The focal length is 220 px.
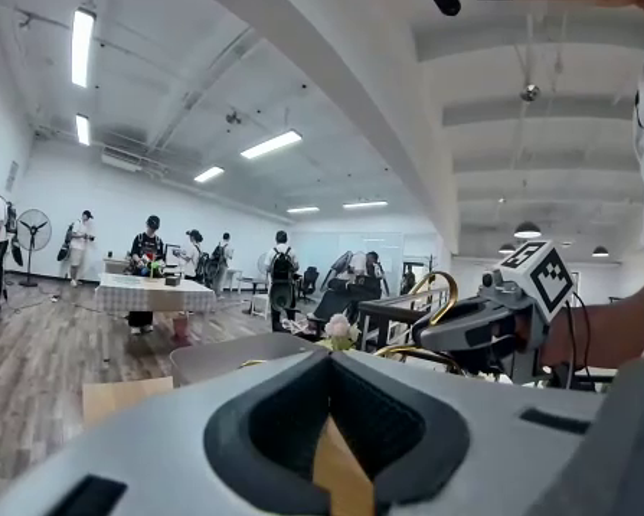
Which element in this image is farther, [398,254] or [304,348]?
[398,254]

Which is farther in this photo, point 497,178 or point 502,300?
point 497,178

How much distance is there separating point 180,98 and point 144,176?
2863mm

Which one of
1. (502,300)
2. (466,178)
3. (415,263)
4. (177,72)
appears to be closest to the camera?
(502,300)

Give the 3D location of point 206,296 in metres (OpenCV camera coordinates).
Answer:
(-1.335, 0.452, 2.341)

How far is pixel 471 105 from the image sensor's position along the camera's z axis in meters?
2.509

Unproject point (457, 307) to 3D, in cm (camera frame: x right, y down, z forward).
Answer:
(16.7, 6.3, 24.2)

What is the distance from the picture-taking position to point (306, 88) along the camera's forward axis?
105.61 inches

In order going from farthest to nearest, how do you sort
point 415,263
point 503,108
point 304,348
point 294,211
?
1. point 294,211
2. point 415,263
3. point 503,108
4. point 304,348

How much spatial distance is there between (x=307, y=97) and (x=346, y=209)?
3.706m

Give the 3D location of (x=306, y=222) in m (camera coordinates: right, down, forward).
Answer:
(-0.482, -1.072, 6.515)

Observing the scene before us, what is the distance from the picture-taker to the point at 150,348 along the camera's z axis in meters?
2.062

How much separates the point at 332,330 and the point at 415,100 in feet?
7.751

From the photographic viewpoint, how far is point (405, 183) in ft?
7.065

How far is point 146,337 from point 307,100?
4.102m

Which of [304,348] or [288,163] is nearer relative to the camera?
[304,348]

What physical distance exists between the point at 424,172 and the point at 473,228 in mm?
5661

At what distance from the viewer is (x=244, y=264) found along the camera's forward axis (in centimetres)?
651.6

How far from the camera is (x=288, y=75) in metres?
2.439

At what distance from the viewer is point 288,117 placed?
3374 millimetres

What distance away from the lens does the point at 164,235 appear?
15.890 feet

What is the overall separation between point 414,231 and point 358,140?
9.995ft

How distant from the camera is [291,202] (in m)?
6.860
